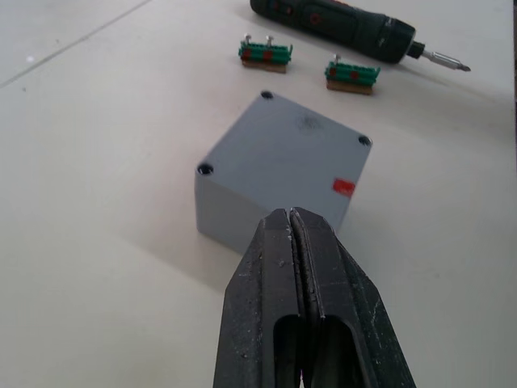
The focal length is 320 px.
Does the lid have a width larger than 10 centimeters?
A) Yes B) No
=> B
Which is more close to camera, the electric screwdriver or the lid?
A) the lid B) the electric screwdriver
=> A
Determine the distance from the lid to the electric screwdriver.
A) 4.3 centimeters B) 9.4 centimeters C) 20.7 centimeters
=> C
